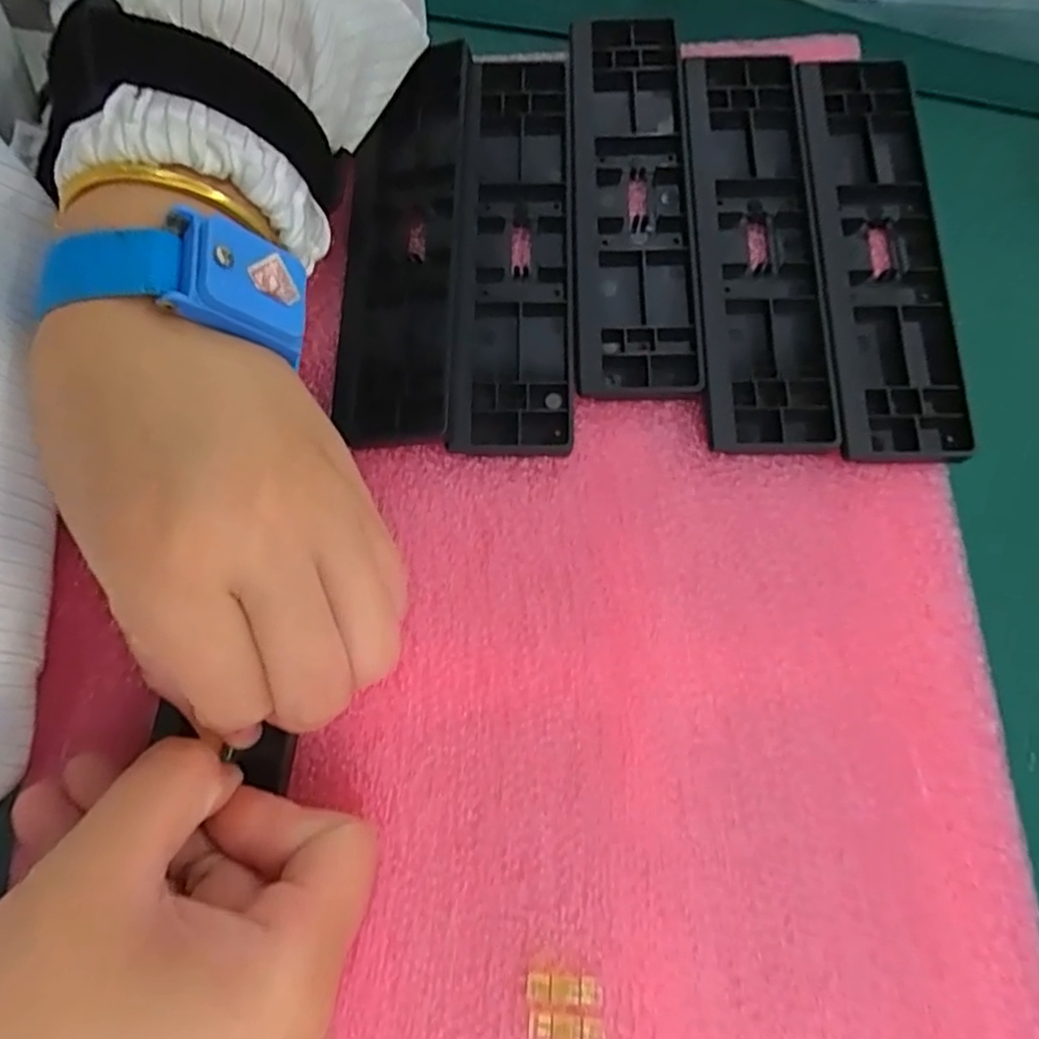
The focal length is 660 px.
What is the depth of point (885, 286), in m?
0.23
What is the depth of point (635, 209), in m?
0.24
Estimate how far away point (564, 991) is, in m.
0.18
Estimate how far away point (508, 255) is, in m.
0.23
